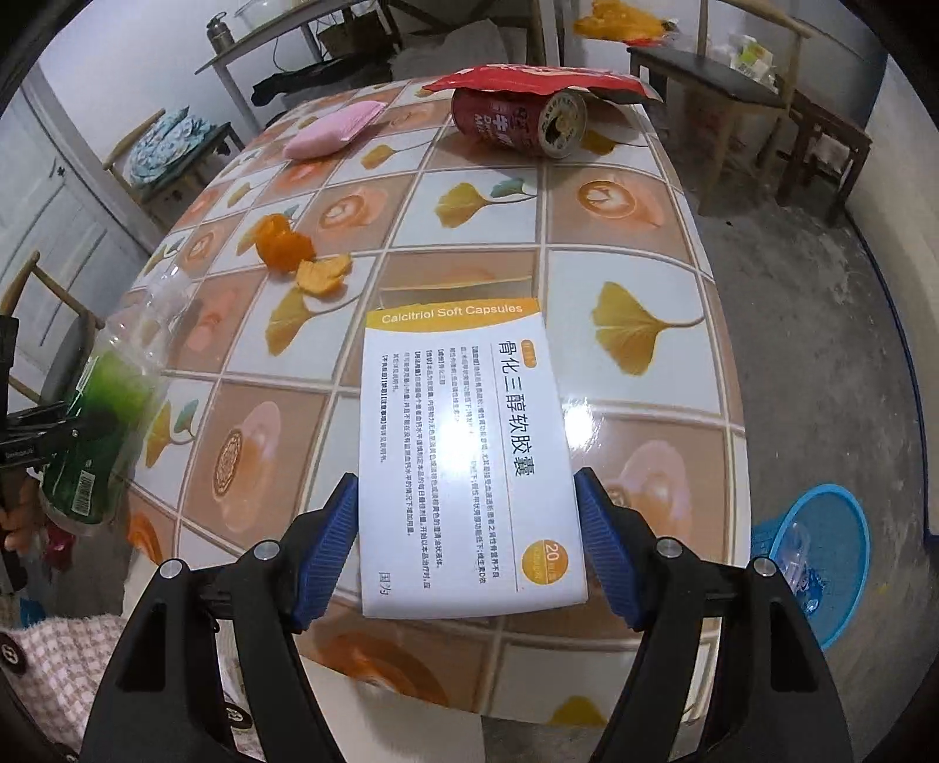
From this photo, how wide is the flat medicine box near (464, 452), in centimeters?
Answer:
about 6.7 cm
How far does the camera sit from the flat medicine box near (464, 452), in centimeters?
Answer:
about 11.1 cm
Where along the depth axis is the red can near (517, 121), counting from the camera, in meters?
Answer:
about 0.198 m
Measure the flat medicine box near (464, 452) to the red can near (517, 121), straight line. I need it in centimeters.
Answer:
about 22.3 cm
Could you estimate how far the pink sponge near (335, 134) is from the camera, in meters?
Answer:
about 0.279 m
